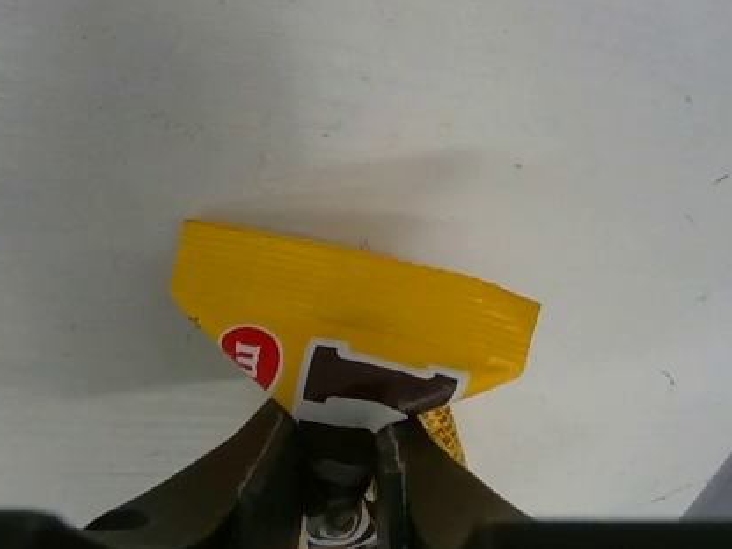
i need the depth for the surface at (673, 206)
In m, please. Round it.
0.16 m
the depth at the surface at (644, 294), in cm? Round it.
18 cm
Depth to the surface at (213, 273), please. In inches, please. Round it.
5 in
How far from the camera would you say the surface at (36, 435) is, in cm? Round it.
14 cm
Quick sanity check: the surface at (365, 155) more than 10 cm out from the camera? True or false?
true
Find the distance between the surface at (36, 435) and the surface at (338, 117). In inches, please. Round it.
4 in
